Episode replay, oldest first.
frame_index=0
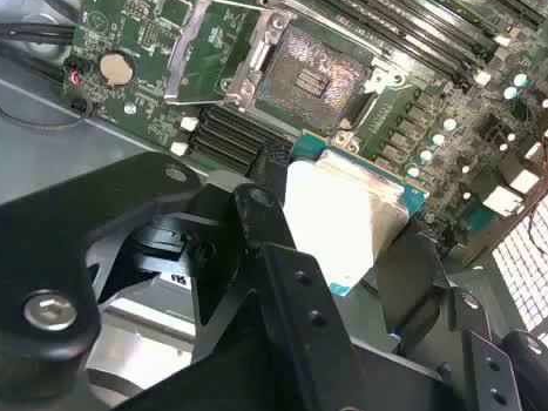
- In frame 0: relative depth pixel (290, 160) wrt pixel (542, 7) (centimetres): -12.8
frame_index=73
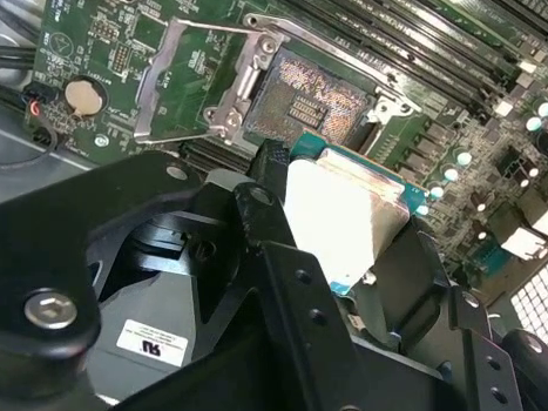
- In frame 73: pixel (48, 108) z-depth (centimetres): 27.8
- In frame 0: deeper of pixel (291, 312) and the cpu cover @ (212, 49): cpu cover @ (212, 49)
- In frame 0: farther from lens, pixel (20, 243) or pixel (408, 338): pixel (408, 338)
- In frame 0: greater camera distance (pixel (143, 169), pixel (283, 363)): pixel (143, 169)
